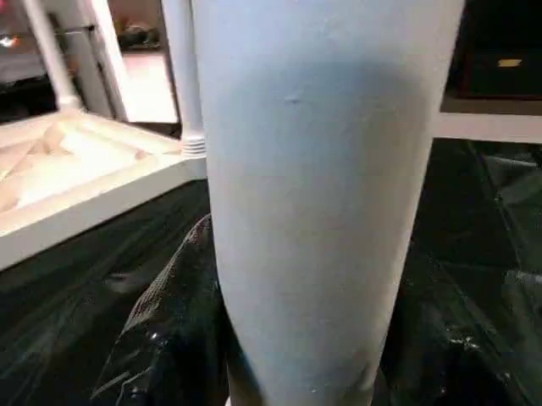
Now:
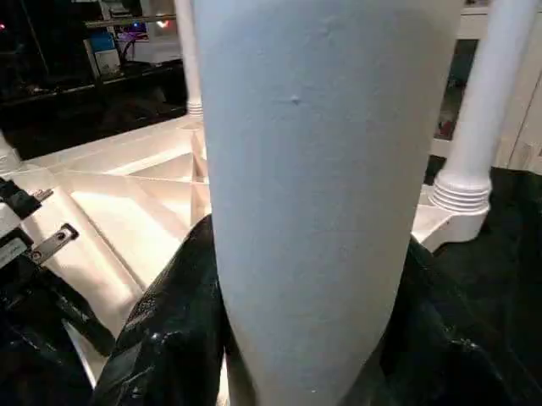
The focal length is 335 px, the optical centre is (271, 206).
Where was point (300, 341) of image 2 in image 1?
moved
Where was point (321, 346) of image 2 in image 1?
moved
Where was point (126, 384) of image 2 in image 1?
on the gripper
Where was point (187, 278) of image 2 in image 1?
on the gripper
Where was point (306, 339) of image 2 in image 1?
moved
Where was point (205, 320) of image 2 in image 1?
on the gripper
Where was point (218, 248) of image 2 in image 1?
on the gripper
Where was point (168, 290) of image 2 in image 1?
on the gripper
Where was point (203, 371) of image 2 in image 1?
on the gripper
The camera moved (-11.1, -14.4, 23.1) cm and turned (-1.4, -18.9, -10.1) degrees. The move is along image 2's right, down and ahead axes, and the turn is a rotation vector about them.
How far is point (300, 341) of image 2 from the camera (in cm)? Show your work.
Same point in image 1: it moved, so can't triangulate
Depth ~ 6.4 cm
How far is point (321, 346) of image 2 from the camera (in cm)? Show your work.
Same point in image 1: it moved, so can't triangulate
Depth ~ 6.5 cm
